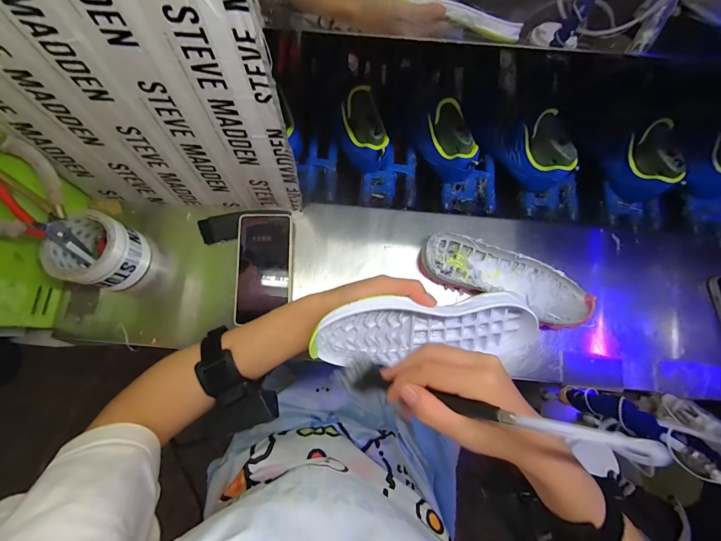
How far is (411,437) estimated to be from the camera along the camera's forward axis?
514mm

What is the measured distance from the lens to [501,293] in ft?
1.081

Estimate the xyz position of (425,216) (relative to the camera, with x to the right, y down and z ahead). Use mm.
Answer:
(104, -86, 498)

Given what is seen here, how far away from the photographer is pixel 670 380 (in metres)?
0.441

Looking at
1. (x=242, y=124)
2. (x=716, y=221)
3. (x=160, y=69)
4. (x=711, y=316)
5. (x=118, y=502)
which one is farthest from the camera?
(x=716, y=221)

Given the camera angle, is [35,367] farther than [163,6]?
Yes

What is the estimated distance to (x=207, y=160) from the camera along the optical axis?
15.64 inches

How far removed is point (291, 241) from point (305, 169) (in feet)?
0.477

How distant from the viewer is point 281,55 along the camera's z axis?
20.63 inches

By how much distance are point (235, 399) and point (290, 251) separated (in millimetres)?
222

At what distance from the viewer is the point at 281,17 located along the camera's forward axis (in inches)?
19.17

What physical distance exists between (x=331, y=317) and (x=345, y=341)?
3.9cm

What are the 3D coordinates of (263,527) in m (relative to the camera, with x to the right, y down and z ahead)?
(-0.070, 0.186, 0.227)

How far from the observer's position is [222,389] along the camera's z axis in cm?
31.2

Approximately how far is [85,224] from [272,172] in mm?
280

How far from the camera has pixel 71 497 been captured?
0.209m

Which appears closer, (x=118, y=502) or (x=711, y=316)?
(x=118, y=502)

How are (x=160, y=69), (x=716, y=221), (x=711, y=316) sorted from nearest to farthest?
(x=160, y=69) → (x=711, y=316) → (x=716, y=221)

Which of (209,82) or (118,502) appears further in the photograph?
(209,82)

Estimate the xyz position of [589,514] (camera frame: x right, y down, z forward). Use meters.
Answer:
(0.175, 0.186, 0.240)

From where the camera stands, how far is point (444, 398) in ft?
0.774

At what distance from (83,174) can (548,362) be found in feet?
2.313

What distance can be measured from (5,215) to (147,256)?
5.85 inches
